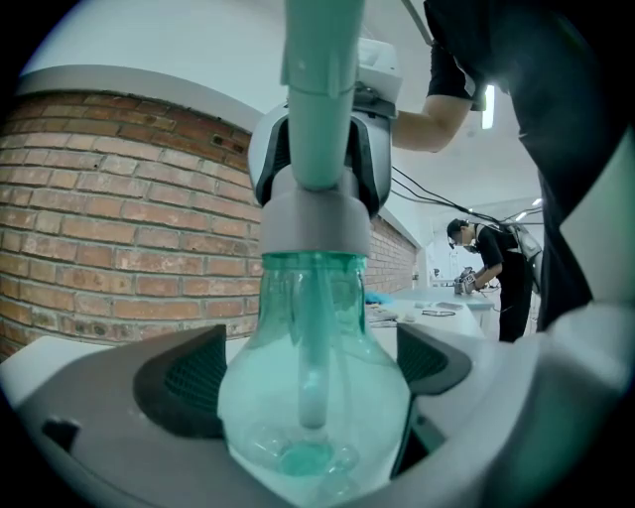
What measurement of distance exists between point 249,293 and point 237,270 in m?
0.079

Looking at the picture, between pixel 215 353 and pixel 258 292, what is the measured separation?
0.394 m

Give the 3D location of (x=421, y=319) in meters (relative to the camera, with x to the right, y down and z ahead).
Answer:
(0.437, 0.272, 0.511)

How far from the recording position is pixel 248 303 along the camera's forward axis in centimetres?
42.4

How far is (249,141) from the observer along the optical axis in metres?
0.453

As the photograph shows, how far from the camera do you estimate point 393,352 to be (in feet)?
1.010

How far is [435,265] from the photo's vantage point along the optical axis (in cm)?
398.0

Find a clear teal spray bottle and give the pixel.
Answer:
(312, 398)

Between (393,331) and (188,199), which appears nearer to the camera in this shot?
(188,199)

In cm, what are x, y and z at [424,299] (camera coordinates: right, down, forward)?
(80.1, 33.2, 93.3)

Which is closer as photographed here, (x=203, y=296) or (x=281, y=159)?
(x=281, y=159)

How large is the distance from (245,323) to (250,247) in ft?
0.778

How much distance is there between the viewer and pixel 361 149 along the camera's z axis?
3.46 inches

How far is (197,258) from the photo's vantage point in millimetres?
337

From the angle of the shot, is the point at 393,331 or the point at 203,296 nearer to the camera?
the point at 203,296

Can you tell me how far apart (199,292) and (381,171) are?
451 millimetres

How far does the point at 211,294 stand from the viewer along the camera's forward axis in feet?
1.158

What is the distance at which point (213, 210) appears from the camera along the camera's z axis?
37.4 centimetres
